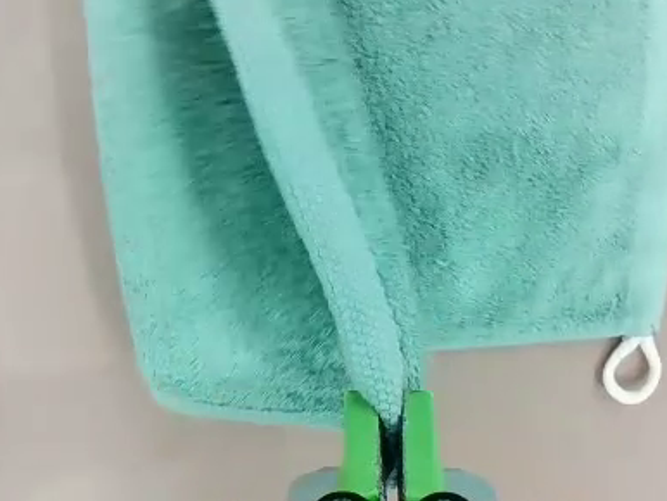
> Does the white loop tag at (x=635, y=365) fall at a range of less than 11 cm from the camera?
no
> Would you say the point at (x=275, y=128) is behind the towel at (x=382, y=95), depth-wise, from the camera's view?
no
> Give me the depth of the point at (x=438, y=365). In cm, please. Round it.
about 23 cm
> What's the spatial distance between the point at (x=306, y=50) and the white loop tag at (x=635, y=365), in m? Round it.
about 0.18 m
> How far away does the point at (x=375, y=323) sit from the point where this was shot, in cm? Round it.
about 14 cm
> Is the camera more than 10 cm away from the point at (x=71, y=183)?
yes
